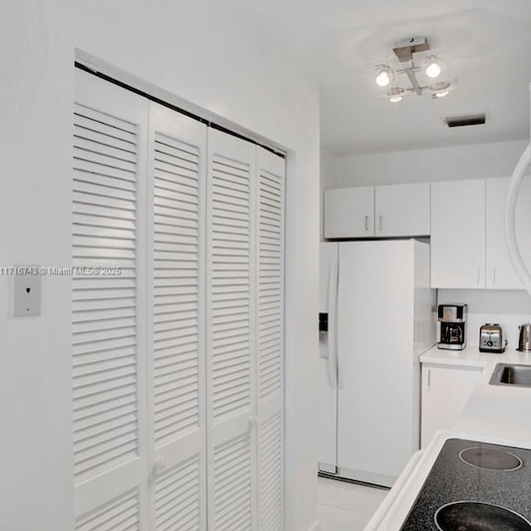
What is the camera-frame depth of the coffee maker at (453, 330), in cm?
396.7
